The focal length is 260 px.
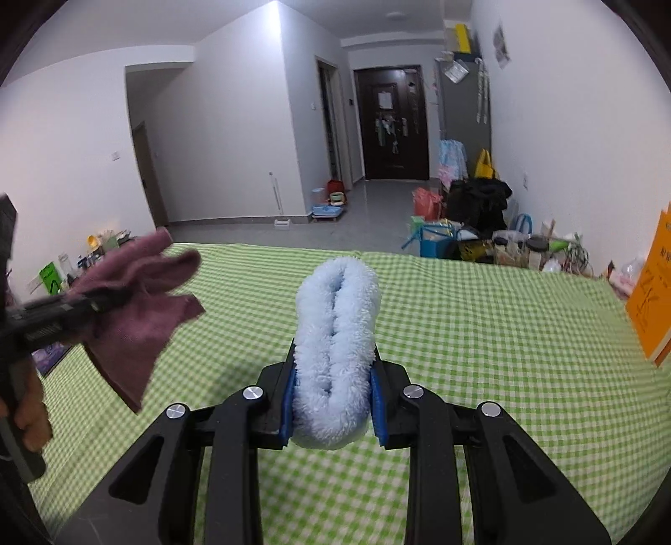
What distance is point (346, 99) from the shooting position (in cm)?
361.2

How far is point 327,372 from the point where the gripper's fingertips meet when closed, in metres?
0.033

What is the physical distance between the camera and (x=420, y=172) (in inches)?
167.21

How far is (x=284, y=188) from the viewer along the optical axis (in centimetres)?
279.7

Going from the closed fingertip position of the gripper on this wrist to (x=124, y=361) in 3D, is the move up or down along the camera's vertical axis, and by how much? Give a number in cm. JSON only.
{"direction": "down", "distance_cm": 3.1}

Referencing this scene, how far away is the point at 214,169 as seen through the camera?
2965 mm

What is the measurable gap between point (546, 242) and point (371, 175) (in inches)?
169.96

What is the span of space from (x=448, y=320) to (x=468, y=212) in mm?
1449

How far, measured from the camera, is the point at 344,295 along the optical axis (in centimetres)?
12.0

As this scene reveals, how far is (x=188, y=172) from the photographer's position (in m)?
3.129

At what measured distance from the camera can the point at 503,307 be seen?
346 mm

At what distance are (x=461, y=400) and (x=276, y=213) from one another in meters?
3.041

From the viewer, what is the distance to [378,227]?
259.3 cm

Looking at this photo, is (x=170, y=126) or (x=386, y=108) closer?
(x=170, y=126)

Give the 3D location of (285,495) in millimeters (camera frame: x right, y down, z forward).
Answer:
(-46, 202, 172)

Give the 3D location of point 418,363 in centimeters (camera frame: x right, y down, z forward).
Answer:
(10.2, 10.4, 29.1)

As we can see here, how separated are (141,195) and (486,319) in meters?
3.144

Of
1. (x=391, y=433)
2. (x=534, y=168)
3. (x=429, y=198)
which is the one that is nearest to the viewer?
(x=391, y=433)

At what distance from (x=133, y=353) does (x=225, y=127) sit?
130.11 inches

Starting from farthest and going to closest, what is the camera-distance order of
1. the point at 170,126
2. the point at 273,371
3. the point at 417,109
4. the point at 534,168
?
the point at 417,109, the point at 170,126, the point at 534,168, the point at 273,371

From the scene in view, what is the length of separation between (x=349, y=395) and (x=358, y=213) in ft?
9.983

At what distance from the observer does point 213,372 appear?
1.009 ft

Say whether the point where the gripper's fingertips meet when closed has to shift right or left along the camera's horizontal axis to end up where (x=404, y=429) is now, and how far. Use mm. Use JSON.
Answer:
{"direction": "right", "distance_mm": 20}

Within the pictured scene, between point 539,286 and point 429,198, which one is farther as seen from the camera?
point 429,198

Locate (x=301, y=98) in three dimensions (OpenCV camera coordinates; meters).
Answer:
(-0.375, -2.044, 2.411)

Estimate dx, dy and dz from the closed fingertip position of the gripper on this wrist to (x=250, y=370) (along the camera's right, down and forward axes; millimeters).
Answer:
(-111, 85, 181)
